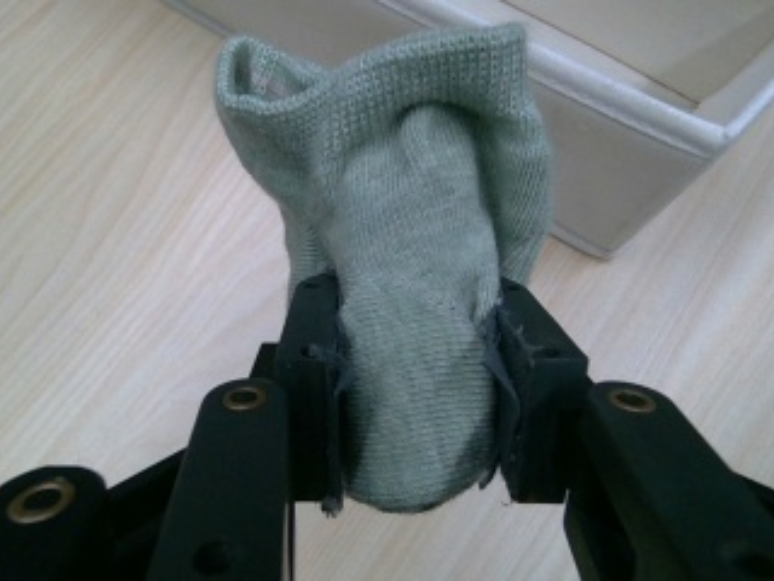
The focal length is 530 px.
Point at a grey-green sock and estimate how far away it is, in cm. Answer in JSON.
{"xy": [412, 243], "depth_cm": 9.4}
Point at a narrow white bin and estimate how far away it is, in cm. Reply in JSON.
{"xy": [634, 119], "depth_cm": 17.2}
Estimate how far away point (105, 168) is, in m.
0.29
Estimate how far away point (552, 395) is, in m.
0.08
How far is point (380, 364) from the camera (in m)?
0.09
